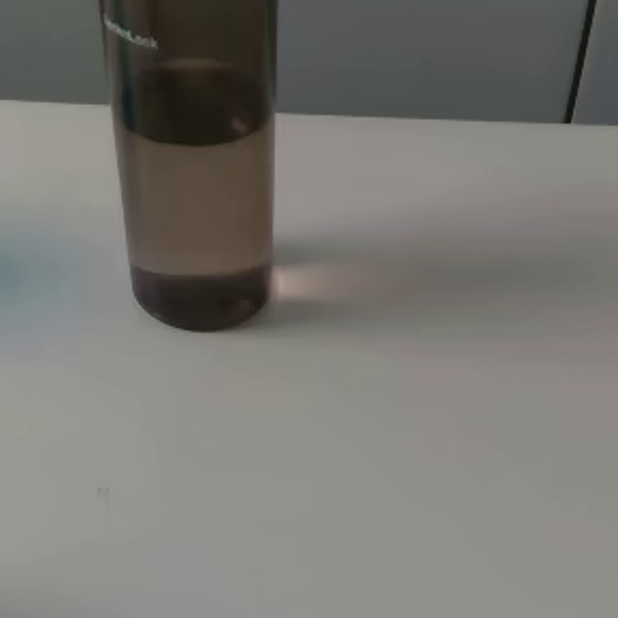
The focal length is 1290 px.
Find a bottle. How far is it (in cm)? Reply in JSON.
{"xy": [190, 24], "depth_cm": 44.3}
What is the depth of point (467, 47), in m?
0.75
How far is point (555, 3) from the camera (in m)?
0.73
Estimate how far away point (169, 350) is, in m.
0.54
